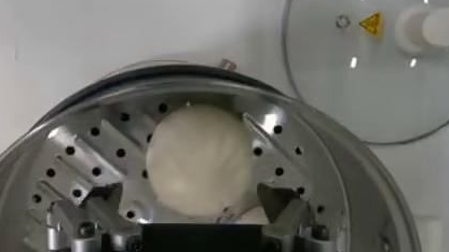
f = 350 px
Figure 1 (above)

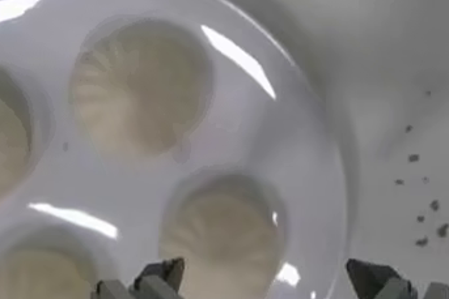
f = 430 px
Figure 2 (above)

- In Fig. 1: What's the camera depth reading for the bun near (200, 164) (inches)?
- Approximately 9.1 inches.
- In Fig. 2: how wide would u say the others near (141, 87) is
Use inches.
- Approximately 3.6 inches.
